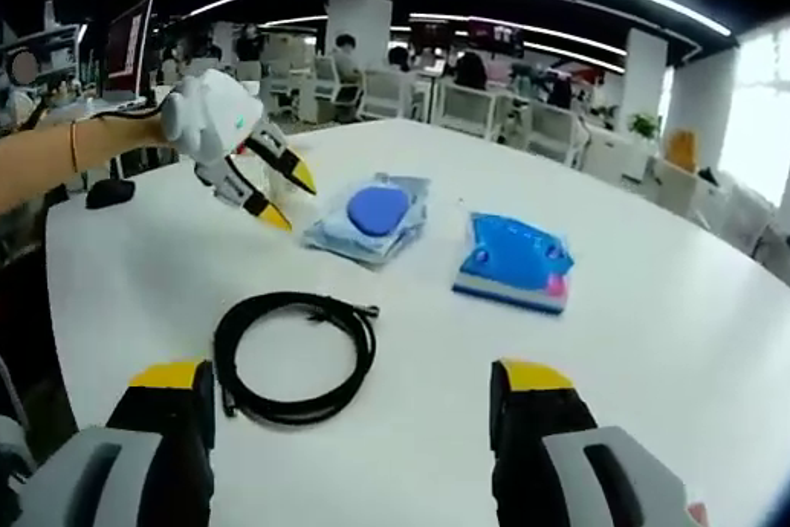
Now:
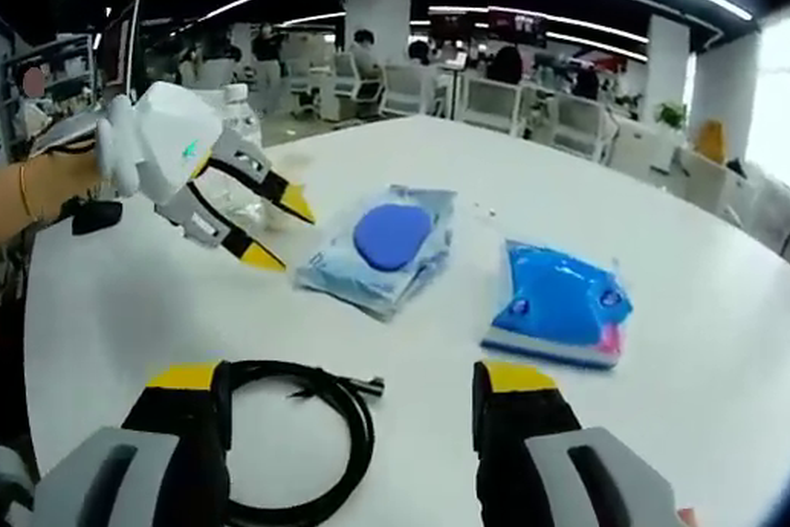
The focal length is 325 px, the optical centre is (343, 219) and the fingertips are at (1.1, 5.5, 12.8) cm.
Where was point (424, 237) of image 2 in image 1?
[404, 212]
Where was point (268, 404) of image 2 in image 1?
[287, 325]
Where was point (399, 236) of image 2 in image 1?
[384, 210]
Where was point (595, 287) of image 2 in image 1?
[540, 243]
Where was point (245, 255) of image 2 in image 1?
[261, 215]
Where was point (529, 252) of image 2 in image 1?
[487, 218]
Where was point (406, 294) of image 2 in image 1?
[391, 252]
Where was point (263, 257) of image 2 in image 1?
[276, 217]
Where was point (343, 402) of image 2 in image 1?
[349, 323]
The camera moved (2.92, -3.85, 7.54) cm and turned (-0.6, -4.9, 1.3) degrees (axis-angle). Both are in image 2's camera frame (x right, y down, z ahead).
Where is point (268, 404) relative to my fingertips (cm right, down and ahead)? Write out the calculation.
Match in image 1: (287, 325)
Lens distortion: too large to triangulate
Depth ≈ 19.7 cm
Right of the camera ≈ -5.3 cm
Down from the camera ≈ 13.0 cm
Offset = (right, down, depth) − fingertips = (-5.3, 13.0, 19.7) − (1.1, 5.5, 12.8) = (-6.4, 7.5, 6.9) cm
Between the fingers? no
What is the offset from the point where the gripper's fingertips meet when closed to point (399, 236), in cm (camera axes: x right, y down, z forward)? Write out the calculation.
Match in image 1: (384, 210)
Lens distortion: small
Without the rotation = (384, 210) rotated by (0.6, 4.9, -1.3) degrees = (412, 205)
Disparity in y = 205 − 236 = -31 px
Pixels from centre = 205 − 219 = -14 px
Depth = (focal length × move down − pixels from centre × move ahead) ÷ disparity = (325 × (-3.85) − (-14) × 7.54) ÷ (-31) = (-1251.25 − (-105.56)) ÷ (-31) = -1145.69 ÷ (-31) = 37.0 cm
Right of the camera = (x − centre x) × depth ÷ focal length = (399 − 343) × 37.0 ÷ 325 = 6.4 cm
Down from the camera = (y − centre y) × depth ÷ focal length = (236 − 219) × 37.0 ÷ 325 = 1.9 cm
Offset = (right, down, depth) − fingertips = (6.4, 1.9, 37.0) − (1.1, 5.5, 12.8) = (5.3, -3.6, 24.2) cm
Between the fingers? no
